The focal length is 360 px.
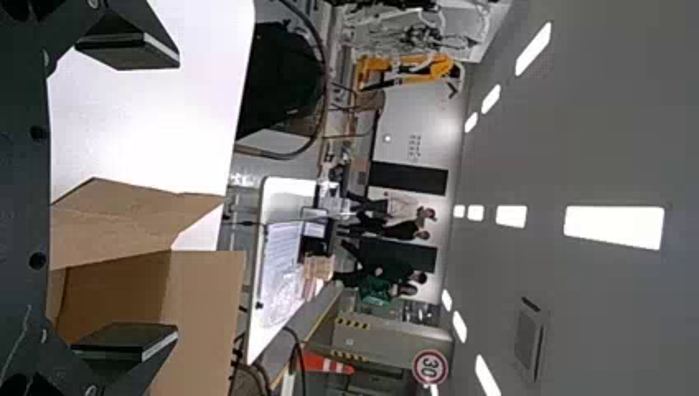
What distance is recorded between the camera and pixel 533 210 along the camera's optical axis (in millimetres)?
4366

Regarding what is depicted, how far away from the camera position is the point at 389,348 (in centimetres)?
778.1

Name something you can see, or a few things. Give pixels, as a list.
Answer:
- orange machine [412,68]

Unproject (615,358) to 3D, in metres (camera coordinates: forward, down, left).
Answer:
(2.434, 1.119, -1.832)

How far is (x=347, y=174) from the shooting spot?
5.675 meters

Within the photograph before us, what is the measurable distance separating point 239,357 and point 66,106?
1.594m

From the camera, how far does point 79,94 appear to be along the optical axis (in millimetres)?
327

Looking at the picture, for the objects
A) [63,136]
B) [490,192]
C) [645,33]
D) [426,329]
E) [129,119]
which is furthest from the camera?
[426,329]

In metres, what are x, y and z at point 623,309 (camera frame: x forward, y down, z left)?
(2.425, 0.774, -1.881)

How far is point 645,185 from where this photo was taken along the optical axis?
2.417m

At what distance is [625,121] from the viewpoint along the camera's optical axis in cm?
276.2

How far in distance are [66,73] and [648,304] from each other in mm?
2944

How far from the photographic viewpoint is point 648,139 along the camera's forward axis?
2.458 meters

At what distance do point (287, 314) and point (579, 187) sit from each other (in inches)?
121.73

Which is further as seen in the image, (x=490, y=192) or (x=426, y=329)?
(x=426, y=329)

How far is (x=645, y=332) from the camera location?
86.58 inches

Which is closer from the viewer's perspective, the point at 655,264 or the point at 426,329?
the point at 655,264

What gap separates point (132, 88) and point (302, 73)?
0.870 m
